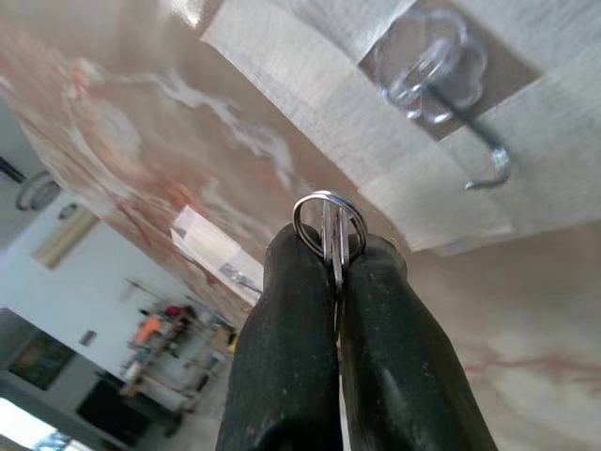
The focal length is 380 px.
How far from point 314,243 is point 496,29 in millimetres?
58

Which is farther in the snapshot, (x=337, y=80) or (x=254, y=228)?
(x=254, y=228)

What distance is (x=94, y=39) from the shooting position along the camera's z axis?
0.470ft

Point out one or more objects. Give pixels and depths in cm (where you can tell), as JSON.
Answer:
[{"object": "key ring", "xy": [329, 221]}, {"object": "hook", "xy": [500, 163], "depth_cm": 8.2}]

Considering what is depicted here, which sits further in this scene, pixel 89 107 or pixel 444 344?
pixel 89 107

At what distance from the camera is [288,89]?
10.3cm

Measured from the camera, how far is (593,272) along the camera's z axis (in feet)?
0.294

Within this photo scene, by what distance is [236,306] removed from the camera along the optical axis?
1.150 feet

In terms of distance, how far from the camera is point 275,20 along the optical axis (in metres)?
0.089

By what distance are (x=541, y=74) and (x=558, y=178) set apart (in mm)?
24

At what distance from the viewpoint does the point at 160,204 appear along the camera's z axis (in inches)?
9.90

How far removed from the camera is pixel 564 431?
15.9cm

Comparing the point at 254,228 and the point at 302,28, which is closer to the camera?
the point at 302,28

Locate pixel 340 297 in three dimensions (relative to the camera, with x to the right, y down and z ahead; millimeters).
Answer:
(9, 16, 83)

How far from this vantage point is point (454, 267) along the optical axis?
0.119 metres

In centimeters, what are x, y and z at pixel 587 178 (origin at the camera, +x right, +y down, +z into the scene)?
(5.7, -0.9, 7.3)

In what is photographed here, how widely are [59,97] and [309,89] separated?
0.184m

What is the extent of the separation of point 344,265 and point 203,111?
0.084 meters
